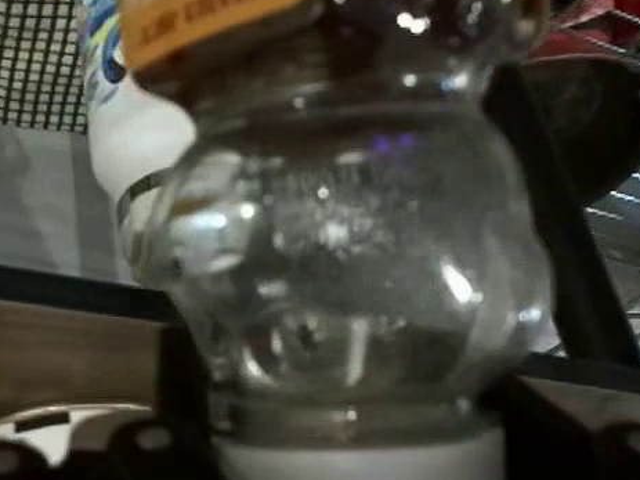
depth of the point at <303, 39>
The camera's distance to the point at <303, 39> comes out to 14.0 cm.
depth of the honey bottle at <351, 217>
Seen from the camera, the honey bottle at <351, 217> lies at a depth of 13.8 cm.
The point at <349, 385> is how far from the camera?
Measured from the camera, the point at <349, 385> is 13.9 cm away.
